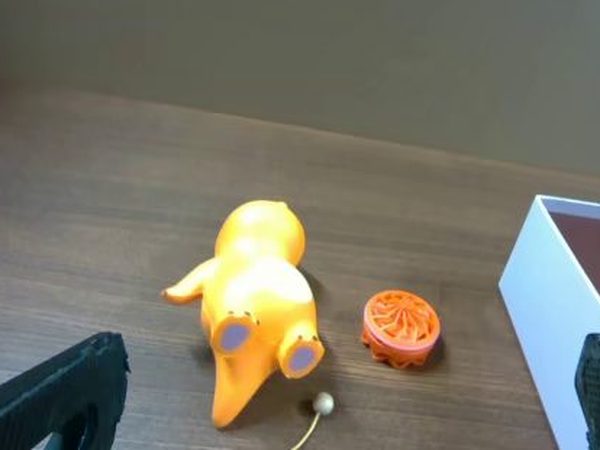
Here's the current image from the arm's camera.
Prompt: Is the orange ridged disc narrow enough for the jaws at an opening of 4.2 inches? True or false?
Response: True

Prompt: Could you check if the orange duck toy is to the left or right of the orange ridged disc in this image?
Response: Left

